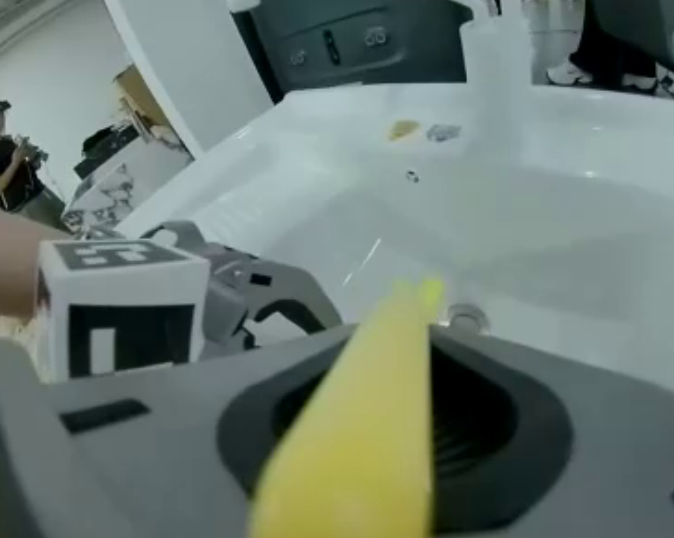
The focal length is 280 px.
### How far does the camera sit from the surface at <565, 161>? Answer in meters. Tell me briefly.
The surface at <565, 161> sits 0.162m from the camera.

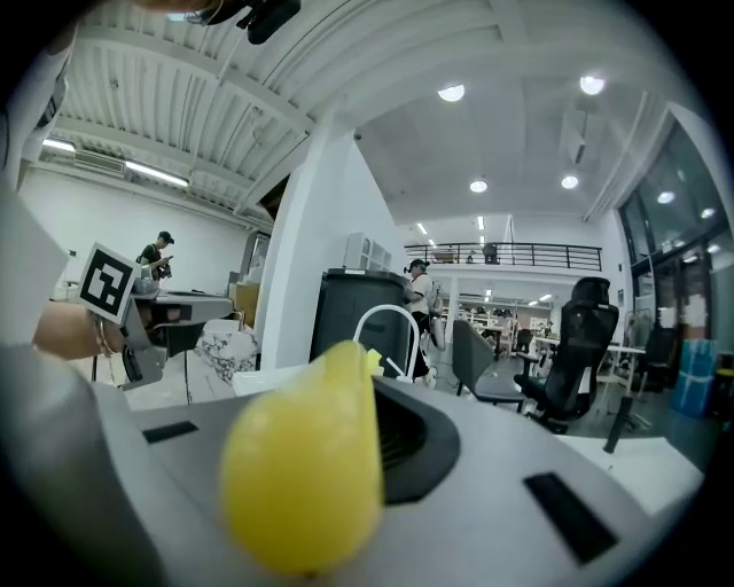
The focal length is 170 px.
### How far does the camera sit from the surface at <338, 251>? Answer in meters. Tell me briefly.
The surface at <338, 251> sits 2.298m from the camera.

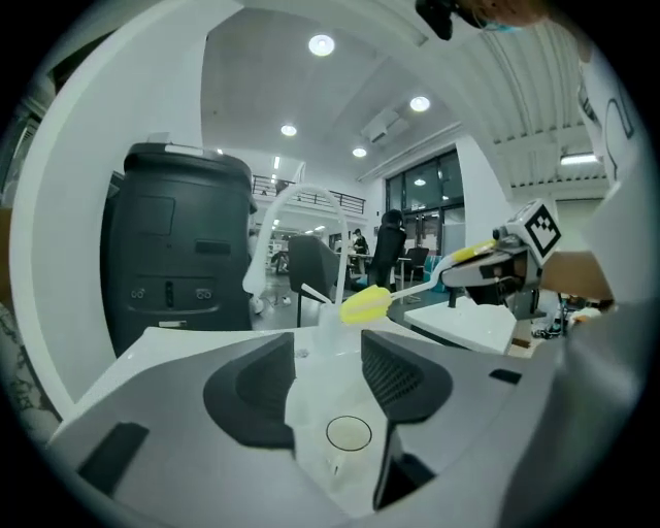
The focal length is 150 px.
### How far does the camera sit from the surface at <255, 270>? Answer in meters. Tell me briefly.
The surface at <255, 270> sits 0.184m from the camera.

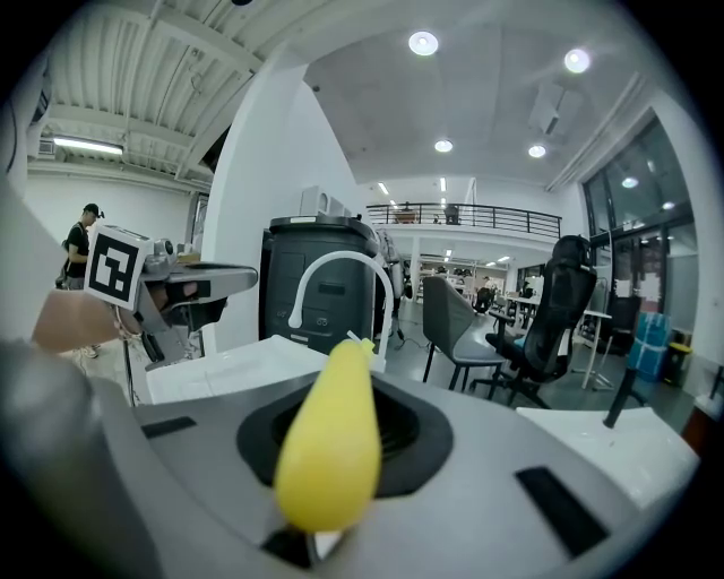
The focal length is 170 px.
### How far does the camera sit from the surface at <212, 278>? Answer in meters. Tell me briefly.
The surface at <212, 278> sits 0.150m from the camera.

